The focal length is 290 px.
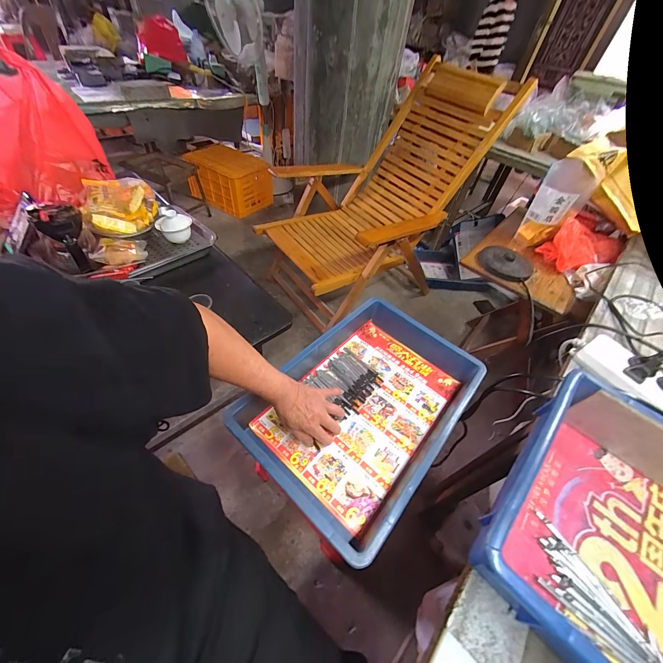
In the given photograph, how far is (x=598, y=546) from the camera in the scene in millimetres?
303

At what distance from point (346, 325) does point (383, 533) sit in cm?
37.6

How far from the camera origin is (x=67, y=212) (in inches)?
21.85

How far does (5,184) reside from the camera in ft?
2.394

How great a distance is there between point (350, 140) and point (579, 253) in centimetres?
101.3

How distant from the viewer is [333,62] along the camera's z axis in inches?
39.12

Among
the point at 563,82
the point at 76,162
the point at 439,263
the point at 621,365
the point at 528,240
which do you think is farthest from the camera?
the point at 439,263

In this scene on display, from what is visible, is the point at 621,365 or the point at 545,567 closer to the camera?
the point at 545,567

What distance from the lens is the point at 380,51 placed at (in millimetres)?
1011

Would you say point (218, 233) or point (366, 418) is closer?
point (366, 418)

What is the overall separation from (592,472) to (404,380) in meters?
0.319

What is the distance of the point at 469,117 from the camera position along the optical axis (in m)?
1.025

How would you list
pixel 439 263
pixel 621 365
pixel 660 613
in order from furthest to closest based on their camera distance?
pixel 439 263
pixel 621 365
pixel 660 613

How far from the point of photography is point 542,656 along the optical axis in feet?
0.816

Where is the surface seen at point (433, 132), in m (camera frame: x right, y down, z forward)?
(0.405, -0.791, 1.135)

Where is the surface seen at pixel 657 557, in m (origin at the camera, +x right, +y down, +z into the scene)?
(0.344, 0.238, 0.301)

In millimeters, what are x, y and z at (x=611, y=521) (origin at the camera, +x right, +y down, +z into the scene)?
(314, 213, 319)

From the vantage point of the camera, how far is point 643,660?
246 mm

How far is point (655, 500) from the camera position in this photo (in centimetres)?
33.8

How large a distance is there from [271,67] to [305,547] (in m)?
2.397

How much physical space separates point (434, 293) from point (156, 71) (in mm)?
1957

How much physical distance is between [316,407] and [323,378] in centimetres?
13.3

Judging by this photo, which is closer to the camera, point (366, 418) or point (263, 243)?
point (366, 418)
